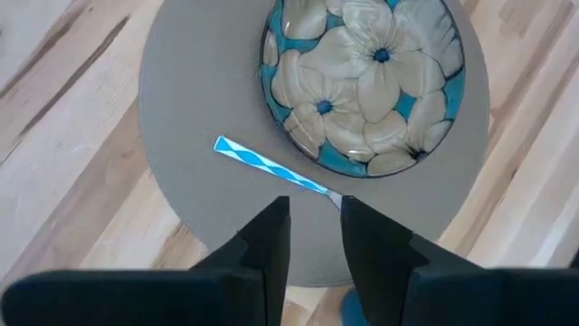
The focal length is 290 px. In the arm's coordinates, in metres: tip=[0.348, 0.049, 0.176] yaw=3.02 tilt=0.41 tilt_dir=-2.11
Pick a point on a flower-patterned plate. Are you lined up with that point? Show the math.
Flower-patterned plate: at (367, 81)
Going straight down, the gripper lands at: (266, 183)
Error right in the image ≈ 0.104 m
Error up in the image ≈ 0.104 m
Image right, in the arm's axes = (cos(yaw), sin(yaw)) = (cos(3.02), sin(3.02)) = (-0.993, 0.121)
Image up, in the arm's axes = (-sin(yaw), cos(yaw)) = (-0.121, -0.993)
Move = error right × image right + error up × image up = 0.104 × (-0.993, 0.121) + 0.104 × (-0.121, -0.993) = (-0.116, -0.091) m
Target = tip + move = (0.348, 0.049) + (-0.116, -0.091) = (0.232, -0.042) m
Distance to move = √((-0.116)² + (-0.091)²) = 0.147 m
Lined up (within 0.02 m)? 0.147 ≥ 0.02, so no
